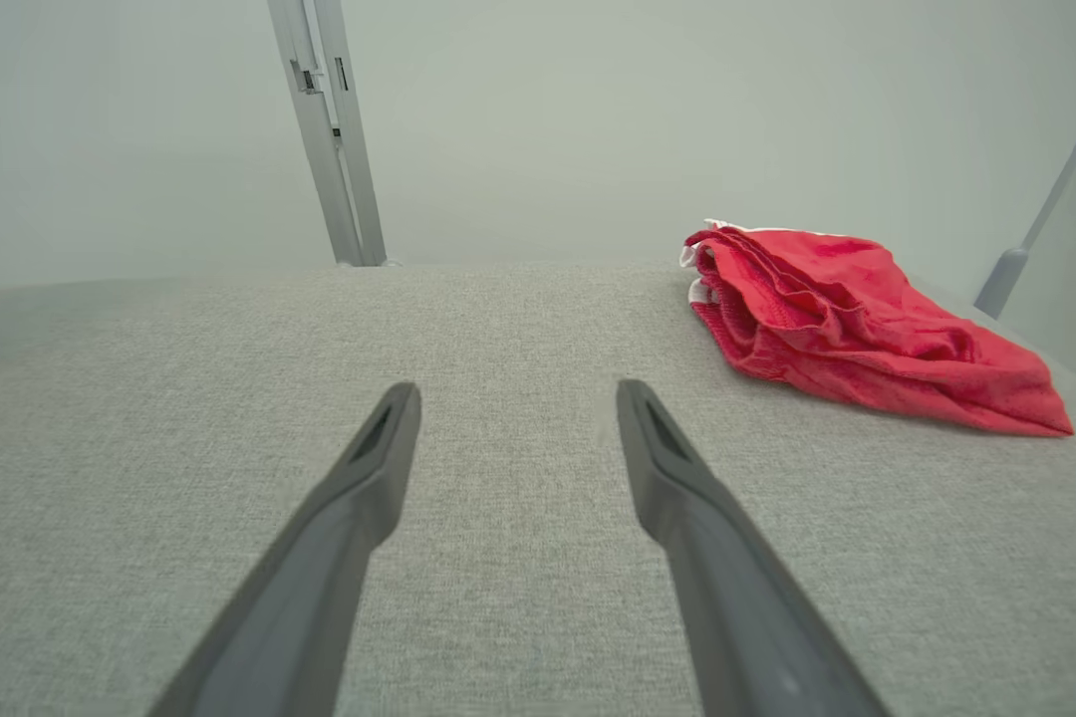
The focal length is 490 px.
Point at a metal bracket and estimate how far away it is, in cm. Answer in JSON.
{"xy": [311, 38], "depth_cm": 57.1}
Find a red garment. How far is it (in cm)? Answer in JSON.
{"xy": [820, 320], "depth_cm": 23.3}
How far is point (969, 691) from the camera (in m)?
0.144
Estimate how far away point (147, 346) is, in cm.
30.8
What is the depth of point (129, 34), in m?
0.565
